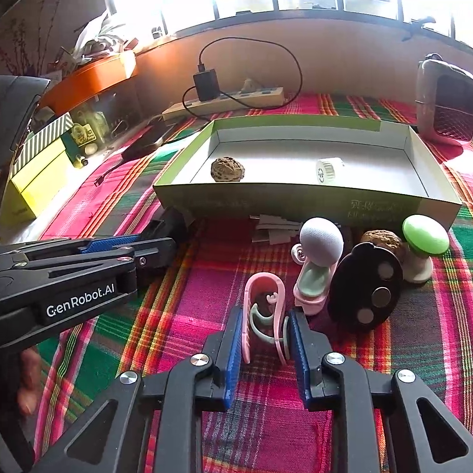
Query: Assuming identical actual sizes, which would cover more pixels: the pink clip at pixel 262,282 or the walnut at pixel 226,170?
Result: The pink clip.
Query: If the walnut were nudged slightly to the left from the camera's view, would the walnut and the green disc end up closer together or further apart?
Result: Further apart.
Query: Filling the blank in 'the walnut is to the ___ of the green disc', which word makes it false, left or right?
Result: Right.
Query: Suppose the lens is sharp at the distance of the green disc. Is the walnut blurry from being in front of the focus or behind the focus?
Result: Behind the focus.
Query: If you stood behind the camera looking the way it points, which hand would be on the side of the white cap at pixel 322,242: right or left?
Result: Right.
